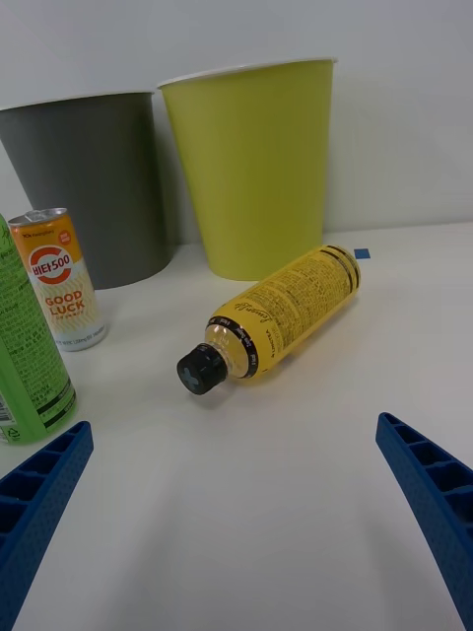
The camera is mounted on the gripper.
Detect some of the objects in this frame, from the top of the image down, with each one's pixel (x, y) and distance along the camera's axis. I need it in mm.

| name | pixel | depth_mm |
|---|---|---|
| yellow-green bin | [252, 141] | 400 |
| dark gray bin | [95, 158] | 450 |
| orange and white can | [46, 243] | 335 |
| yellow bottle | [252, 331] | 281 |
| green bottle | [37, 394] | 270 |

